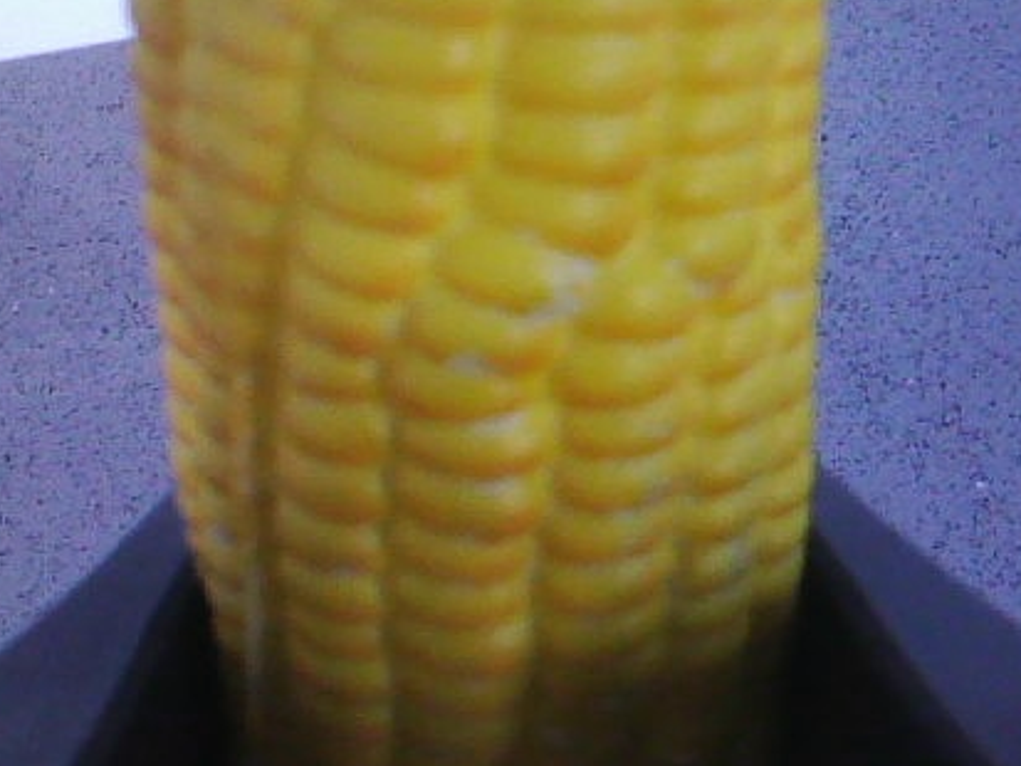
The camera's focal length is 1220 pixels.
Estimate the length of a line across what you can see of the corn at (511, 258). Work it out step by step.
Actual span: about 4.7 cm
Endpoints: (156, 258), (817, 258)
Apparent span = 817 - 156 = 661 px
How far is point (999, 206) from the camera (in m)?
0.45
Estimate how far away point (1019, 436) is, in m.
0.41
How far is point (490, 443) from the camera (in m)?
0.08
